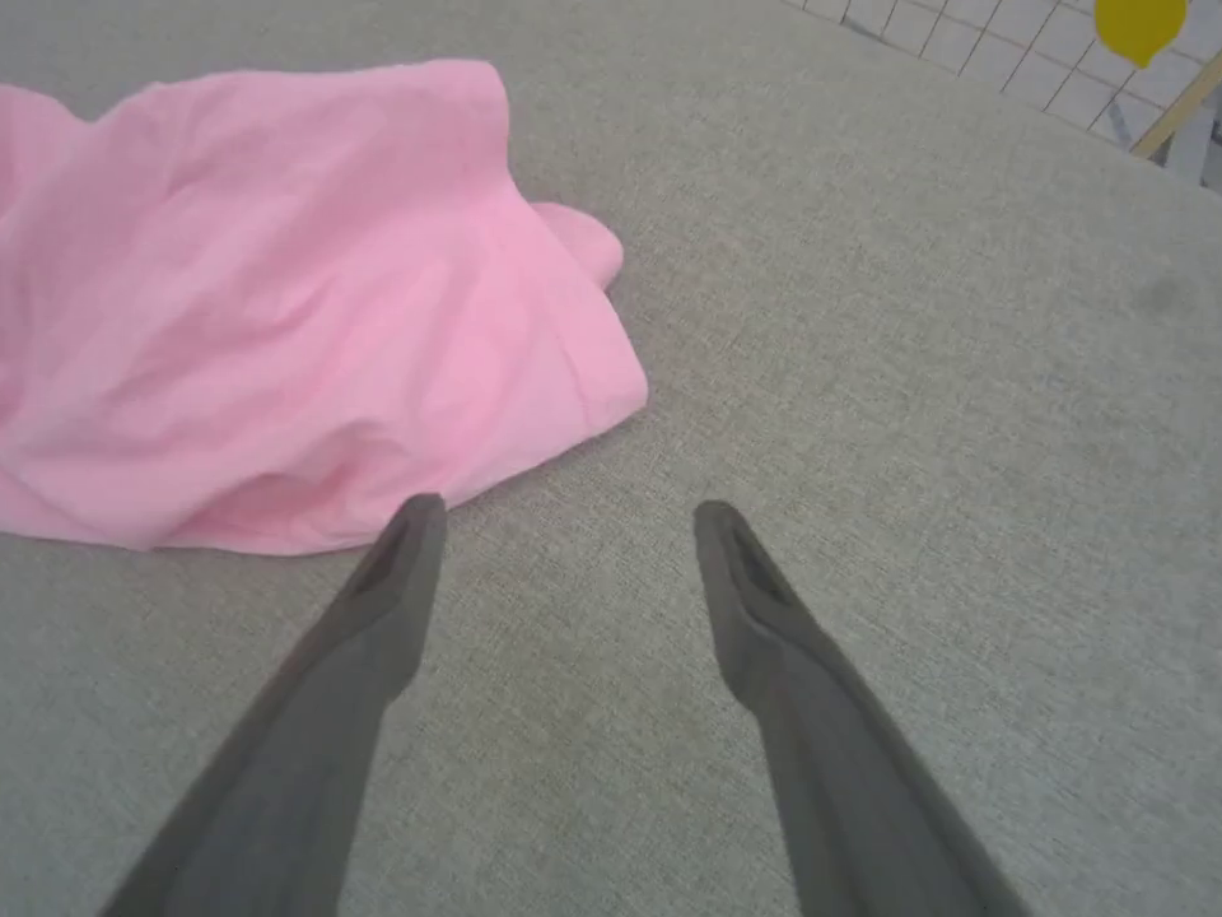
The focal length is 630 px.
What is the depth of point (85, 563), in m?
0.202
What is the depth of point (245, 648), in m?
0.189
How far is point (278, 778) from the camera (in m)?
0.062
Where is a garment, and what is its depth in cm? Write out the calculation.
Position in the image: (255, 326)
Edges: (180, 83), (203, 546)
Size in pixels = sqrt((203 - 180)^2 + (546 - 83)^2) = 464 px
Physical size ≈ 12.7 cm
Depth = focal length * physical size / size in pixels = 630 * 12.7 / 464 = 17.2 cm
